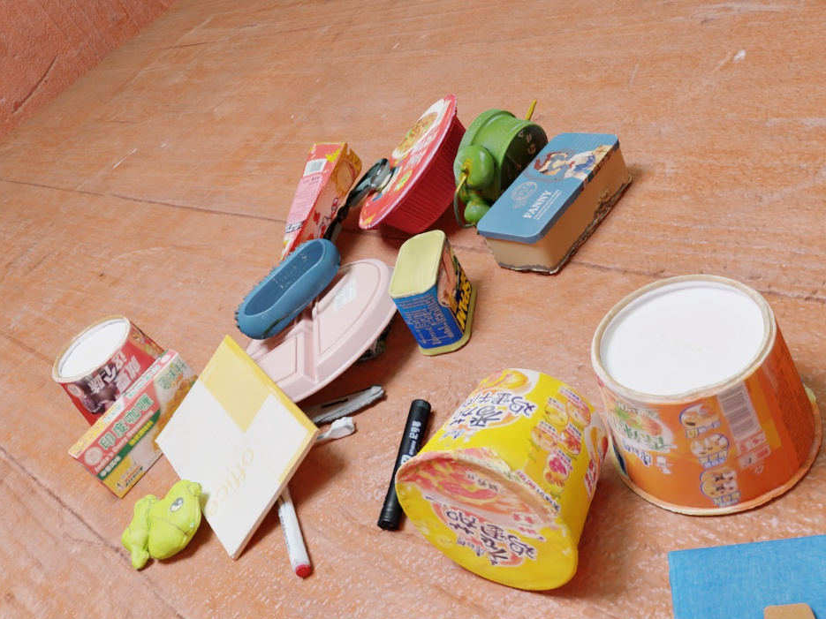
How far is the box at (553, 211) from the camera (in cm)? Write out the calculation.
Edges: (614, 135), (502, 267)
Actual size across the line of sight ≈ 18.5 cm
Apparent size = √((614 − 502)² + (267 − 135)²) = 173 px
Focal length ≈ 810 px
Distance from the camera = focal length × actual size ÷ apparent size = 810 × 18.5 ÷ 173 = 86.6 cm
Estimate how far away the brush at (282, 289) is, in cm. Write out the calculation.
Edges: (333, 243), (243, 334)
Actual size across the line of sight ≈ 14.1 cm
Apparent size = √((333 − 243)² + (334 − 243)²) = 128 px
Distance from the camera = focal length × actual size ÷ apparent size = 810 × 14.1 ÷ 128 = 89.2 cm
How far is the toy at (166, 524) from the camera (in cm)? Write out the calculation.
Edges: (121, 541), (200, 507)
Actual size across the line of sight ≈ 8.5 cm
Apparent size = √((200 − 121)² + (541 − 507)²) = 86 px
Distance from the camera = focal length × actual size ÷ apparent size = 810 × 8.5 ÷ 86 = 80.1 cm
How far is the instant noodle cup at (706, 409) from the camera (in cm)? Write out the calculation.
Edges: (706, 274), (706, 516)
Actual size across the line of sight ≈ 17.3 cm
Apparent size = 516 − 274 = 242 px
Distance from the camera = focal length × actual size ÷ apparent size = 810 × 17.3 ÷ 242 = 57.9 cm
